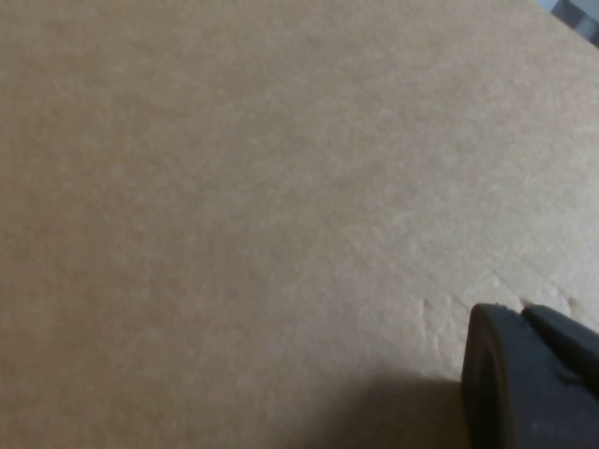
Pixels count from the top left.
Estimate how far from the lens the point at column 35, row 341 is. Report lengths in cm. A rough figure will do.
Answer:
Maybe 12 cm.
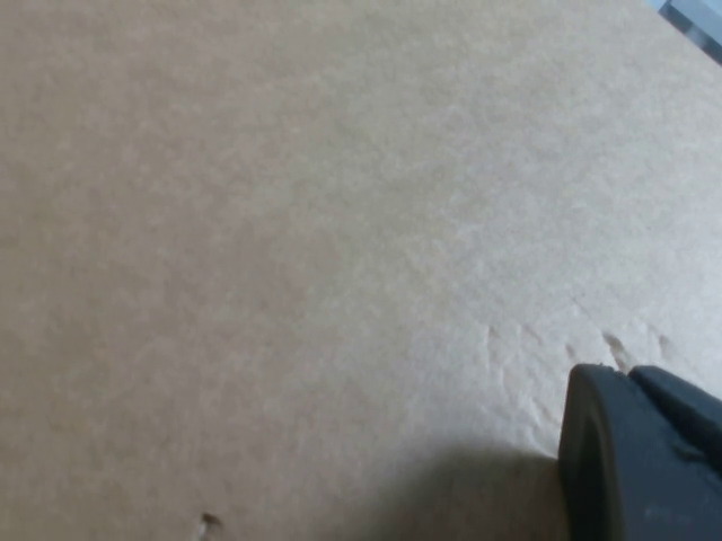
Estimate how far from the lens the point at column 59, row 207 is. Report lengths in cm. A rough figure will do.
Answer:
Maybe 13 cm.
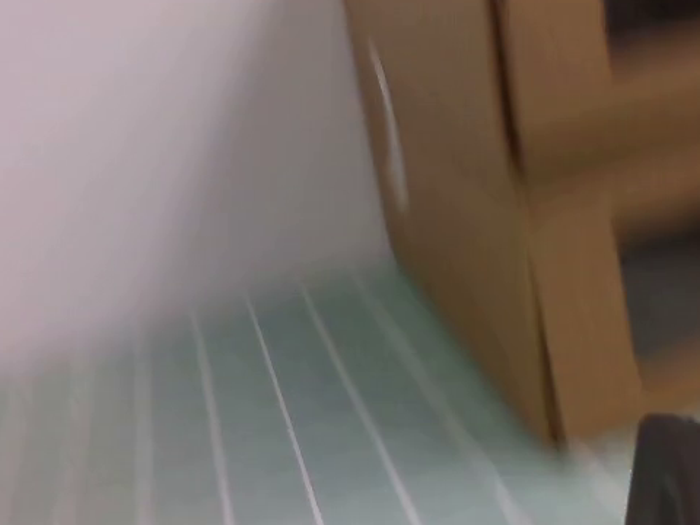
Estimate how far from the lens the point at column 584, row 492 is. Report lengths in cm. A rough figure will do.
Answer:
Maybe 44 cm.
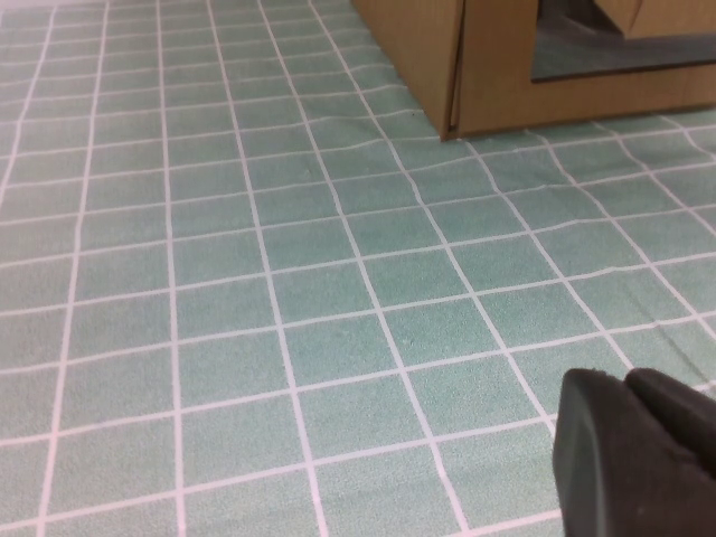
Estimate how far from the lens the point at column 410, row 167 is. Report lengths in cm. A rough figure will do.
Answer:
Maybe 43 cm.
